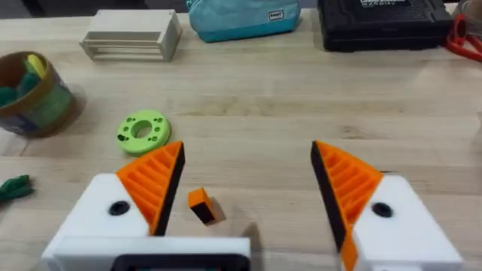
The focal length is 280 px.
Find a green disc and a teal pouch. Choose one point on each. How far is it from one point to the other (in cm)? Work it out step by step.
Green disc: at (144, 128), depth ≈ 50.1 cm
Teal pouch: at (227, 19), depth ≈ 58.3 cm
Gap in the image plane ≈ 27.2 cm
Depth gap = 58.3 − 50.1 = 8.2 cm
Total distance = √(gap in the image plane² + depth gap²) = √(27.2² + 8.2²) = 28.4 cm
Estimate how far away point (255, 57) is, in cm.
58.0
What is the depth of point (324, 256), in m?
0.367
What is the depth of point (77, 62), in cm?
62.0
